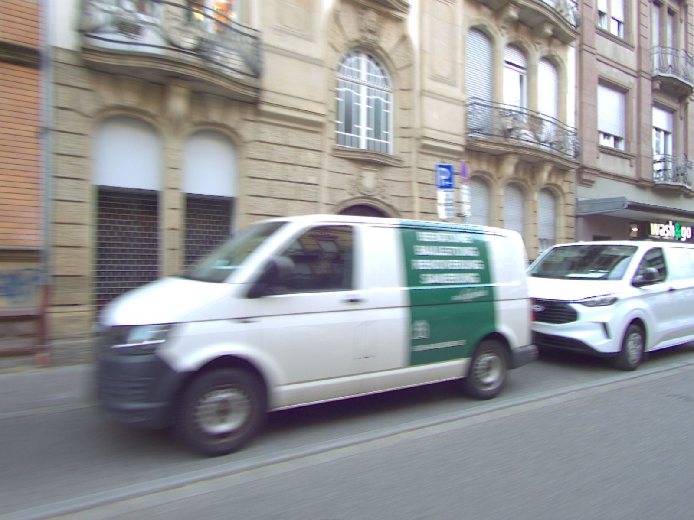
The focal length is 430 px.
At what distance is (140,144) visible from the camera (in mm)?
6712

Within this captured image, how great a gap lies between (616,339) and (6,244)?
851 cm

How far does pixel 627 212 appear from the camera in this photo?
1371cm

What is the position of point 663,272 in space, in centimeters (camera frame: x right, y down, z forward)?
(524, 20, 722)

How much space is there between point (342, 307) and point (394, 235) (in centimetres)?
93

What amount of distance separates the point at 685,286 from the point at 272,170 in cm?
739

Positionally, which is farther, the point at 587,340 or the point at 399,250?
the point at 587,340

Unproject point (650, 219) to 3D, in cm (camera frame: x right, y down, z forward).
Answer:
(1056, -135, 1518)

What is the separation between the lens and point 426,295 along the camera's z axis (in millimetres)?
4304

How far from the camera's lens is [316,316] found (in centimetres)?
364

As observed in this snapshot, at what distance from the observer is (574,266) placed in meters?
7.24

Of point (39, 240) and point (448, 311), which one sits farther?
point (39, 240)

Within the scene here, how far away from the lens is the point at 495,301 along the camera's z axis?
489 cm

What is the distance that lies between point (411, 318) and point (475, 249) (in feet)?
4.27

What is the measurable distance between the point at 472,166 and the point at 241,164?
576 cm

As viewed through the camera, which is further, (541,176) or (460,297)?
(541,176)

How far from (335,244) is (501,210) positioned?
8085 millimetres

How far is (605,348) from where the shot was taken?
621cm

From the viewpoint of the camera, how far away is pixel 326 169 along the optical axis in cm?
837

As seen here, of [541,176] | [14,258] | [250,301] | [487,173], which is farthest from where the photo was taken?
[541,176]

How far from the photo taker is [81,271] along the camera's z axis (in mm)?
6040

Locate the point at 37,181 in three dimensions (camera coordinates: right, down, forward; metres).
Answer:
(-4.28, -1.04, 5.79)

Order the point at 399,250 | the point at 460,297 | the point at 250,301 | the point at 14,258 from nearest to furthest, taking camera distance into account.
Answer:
1. the point at 250,301
2. the point at 399,250
3. the point at 460,297
4. the point at 14,258
